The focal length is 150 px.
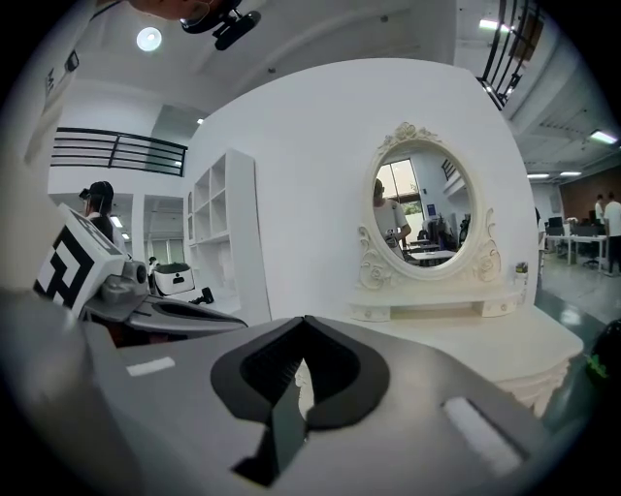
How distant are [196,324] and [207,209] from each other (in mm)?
1467

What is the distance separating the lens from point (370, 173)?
0.608 metres

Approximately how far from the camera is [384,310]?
516 mm

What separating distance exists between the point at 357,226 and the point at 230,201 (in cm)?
81.8

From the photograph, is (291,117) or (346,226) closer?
(346,226)

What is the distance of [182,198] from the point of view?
235.3 centimetres

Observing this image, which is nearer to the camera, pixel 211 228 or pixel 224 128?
pixel 211 228

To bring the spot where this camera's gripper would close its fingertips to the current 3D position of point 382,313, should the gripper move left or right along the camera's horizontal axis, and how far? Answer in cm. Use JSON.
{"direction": "right", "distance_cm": 30.6}

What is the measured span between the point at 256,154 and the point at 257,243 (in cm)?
75.6

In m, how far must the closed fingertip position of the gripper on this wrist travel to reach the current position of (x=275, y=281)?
0.966

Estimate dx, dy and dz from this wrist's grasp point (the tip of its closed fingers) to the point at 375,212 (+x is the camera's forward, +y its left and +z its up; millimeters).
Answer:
(519, -317, 201)

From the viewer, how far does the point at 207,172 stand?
1.117m

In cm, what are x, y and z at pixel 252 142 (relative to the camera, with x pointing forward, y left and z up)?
(110.6, 49.5, 91.4)

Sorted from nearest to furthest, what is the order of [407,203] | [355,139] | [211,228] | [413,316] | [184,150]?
[413,316]
[407,203]
[355,139]
[211,228]
[184,150]

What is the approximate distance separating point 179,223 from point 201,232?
2797 mm

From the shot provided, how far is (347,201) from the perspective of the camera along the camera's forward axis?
2.317 feet

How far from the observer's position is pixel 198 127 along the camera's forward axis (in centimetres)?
215.0

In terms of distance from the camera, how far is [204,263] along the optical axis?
4.204 ft

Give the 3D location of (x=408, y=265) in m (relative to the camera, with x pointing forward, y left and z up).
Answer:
(0.552, -0.427, -0.090)

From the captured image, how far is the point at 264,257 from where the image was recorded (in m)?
1.069

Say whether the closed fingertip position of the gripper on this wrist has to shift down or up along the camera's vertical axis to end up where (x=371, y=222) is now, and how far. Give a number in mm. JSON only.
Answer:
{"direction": "up", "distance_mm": 155}

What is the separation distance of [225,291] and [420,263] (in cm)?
149.6

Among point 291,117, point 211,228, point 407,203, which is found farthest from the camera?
point 211,228

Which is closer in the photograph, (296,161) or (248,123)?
(296,161)

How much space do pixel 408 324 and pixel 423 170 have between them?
657 mm

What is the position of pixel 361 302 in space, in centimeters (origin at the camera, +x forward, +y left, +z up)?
(56.2, -22.0, -24.0)

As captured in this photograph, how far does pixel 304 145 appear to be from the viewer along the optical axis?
0.827m
